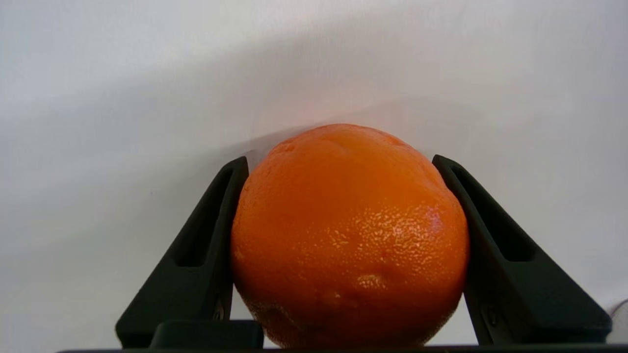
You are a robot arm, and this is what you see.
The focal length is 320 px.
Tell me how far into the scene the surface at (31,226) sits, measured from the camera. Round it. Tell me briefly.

Somewhere near 5 inches.

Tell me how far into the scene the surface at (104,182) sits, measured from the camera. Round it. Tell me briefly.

Somewhere near 5 inches.

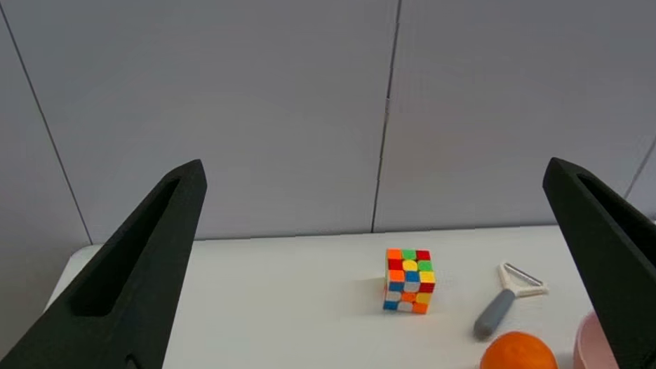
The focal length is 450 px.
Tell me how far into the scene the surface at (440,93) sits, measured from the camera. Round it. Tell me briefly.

Somewhere near 22 inches.

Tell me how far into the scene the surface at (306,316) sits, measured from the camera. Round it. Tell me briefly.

Somewhere near 22 inches.

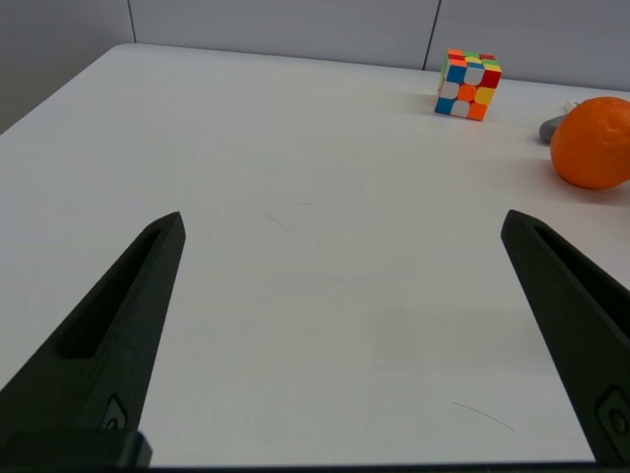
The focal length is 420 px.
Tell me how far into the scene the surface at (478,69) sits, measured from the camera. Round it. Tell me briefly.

Somewhere near 18 inches.

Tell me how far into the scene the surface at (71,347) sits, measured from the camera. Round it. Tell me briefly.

Somewhere near 3 inches.

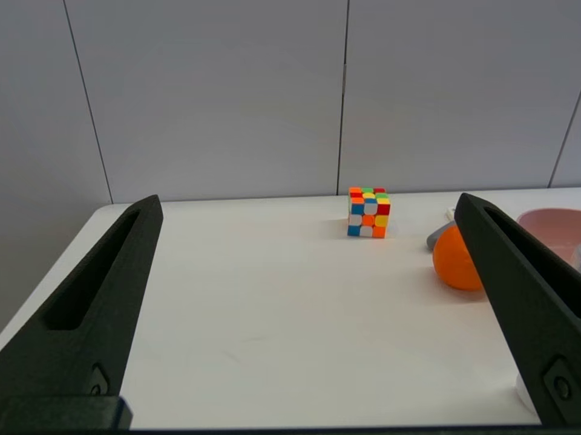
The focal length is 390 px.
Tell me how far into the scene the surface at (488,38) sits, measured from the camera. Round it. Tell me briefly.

Somewhere near 23 inches.

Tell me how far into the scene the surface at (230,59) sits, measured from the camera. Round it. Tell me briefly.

Somewhere near 23 inches.

